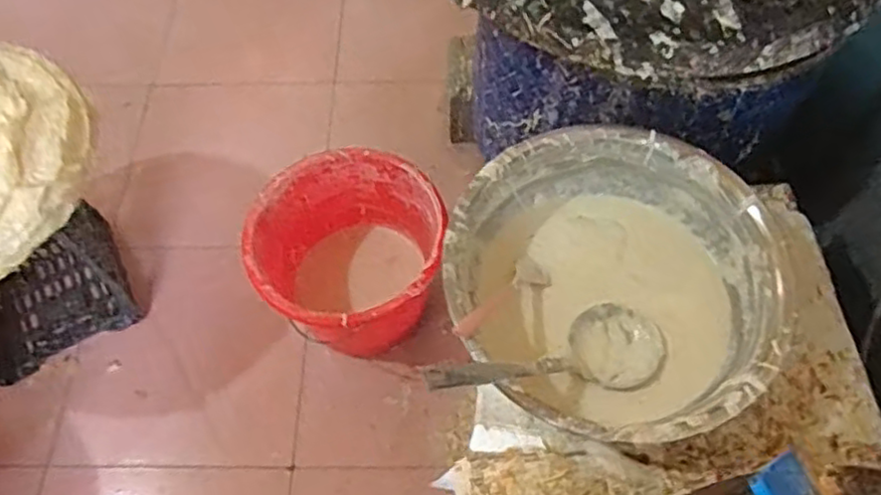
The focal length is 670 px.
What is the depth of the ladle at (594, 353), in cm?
76.8
